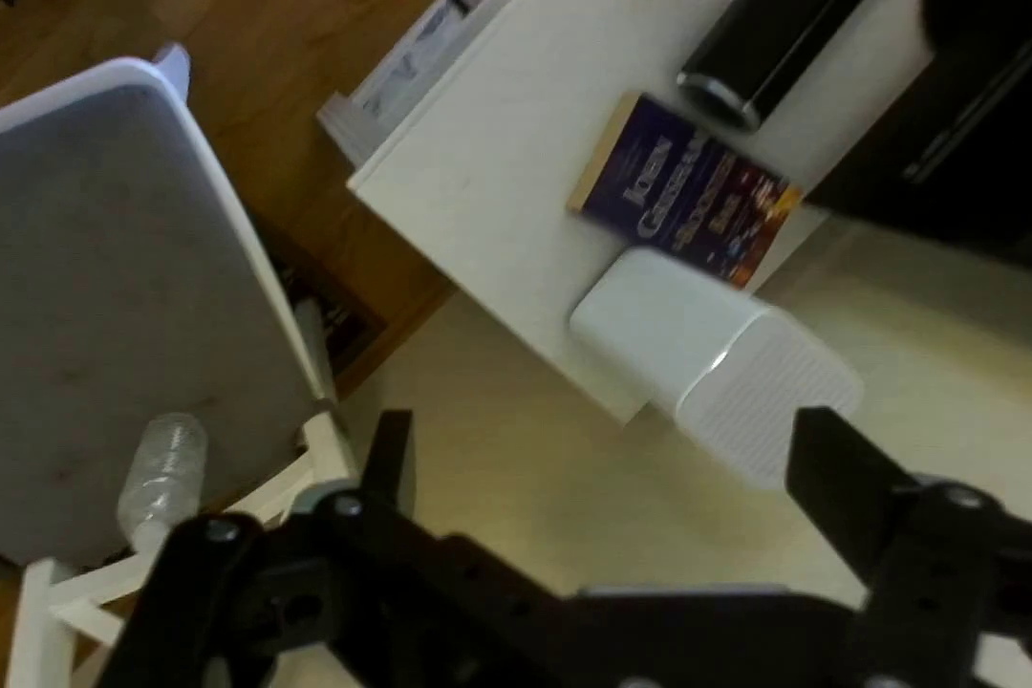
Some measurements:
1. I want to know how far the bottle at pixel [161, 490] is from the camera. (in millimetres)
588 mm
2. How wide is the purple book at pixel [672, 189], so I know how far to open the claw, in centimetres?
9.9 cm
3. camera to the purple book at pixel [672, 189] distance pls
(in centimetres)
58.3 cm
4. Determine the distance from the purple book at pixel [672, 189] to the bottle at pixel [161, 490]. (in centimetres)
49.5 cm
